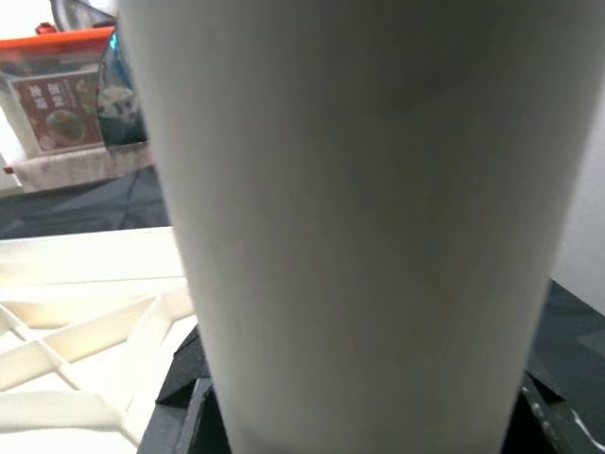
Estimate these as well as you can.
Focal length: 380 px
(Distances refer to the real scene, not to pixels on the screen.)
Measure how far point [313, 277] and point [258, 357] are from each other.
Answer: 0.7 inches
Depth reading at point [592, 332]?
1: 5.7 inches
2: 9.4 inches
Answer: 2
Tell me the distance from the viewpoint to point [256, 40].
1: 1.5 inches
2: 0.8 inches
Answer: 1
Looking at this photo, what's the depth of point [258, 357]?
1: 3.3 inches
2: 0.9 inches
3: 1.4 inches
4: 2.2 inches
Answer: 4
What depth does the camera see point [296, 235] at?
1: 1.7 inches
2: 3.6 inches
3: 0.9 inches
4: 7.3 inches
Answer: 1
Under 1 inch from the camera, point [492, 309]?
1: No
2: Yes
Answer: 1
What distance separates point [313, 277] from the camera?
1: 1.1 inches
2: 3.1 inches
3: 1.8 inches
4: 5.4 inches
Answer: 3
Looking at this photo, what's the depth of point [268, 243]?
1: 2.8 inches
2: 6.5 inches
3: 1.8 inches
4: 4.2 inches
Answer: 3
